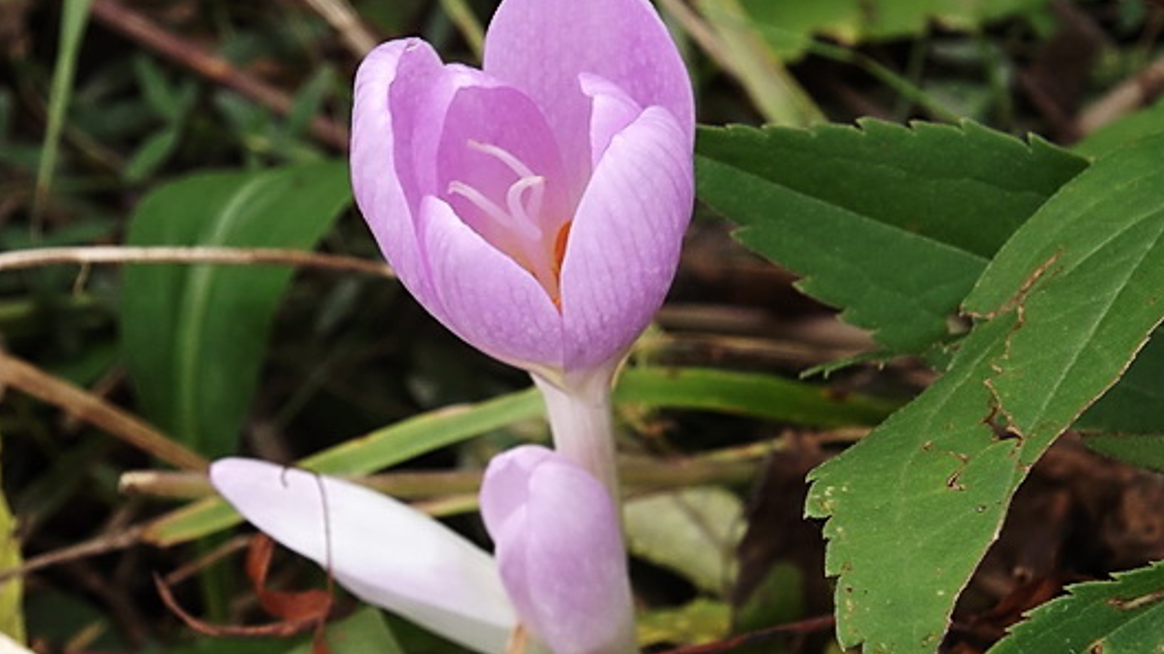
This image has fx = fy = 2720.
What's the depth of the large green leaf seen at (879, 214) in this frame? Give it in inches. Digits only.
11.1
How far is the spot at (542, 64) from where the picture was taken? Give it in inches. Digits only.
10.6
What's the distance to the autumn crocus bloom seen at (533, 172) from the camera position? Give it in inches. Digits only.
10.8
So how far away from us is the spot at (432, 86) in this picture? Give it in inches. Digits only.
10.3
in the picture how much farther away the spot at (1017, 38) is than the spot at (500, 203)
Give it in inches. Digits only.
5.6
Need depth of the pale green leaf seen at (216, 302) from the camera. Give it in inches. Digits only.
14.1
